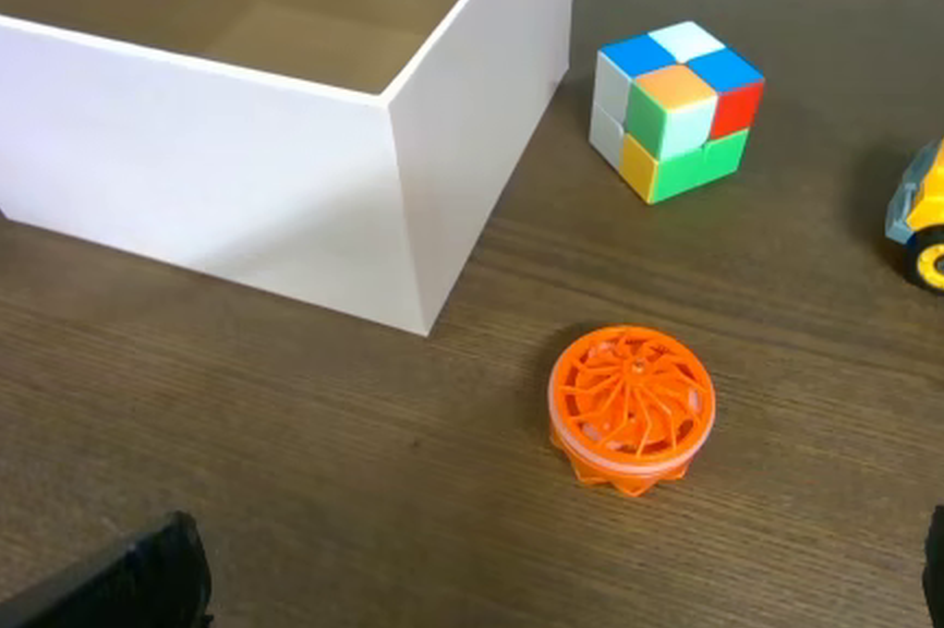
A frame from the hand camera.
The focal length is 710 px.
1. Does aligning the hand with the colourful puzzle cube @ x=676, y=88 involve moving right? Write 1 for yes and 0 for no.
1
2. Does aligning the hand with the orange disc @ x=628, y=382 involve moving right? Write 1 for yes and 0 for no.
1
3. Moving forward 100 mm along where it's aimed, does the hand stay short of the colourful puzzle cube @ x=676, y=88? Write 1 for yes and 0 for no.
1
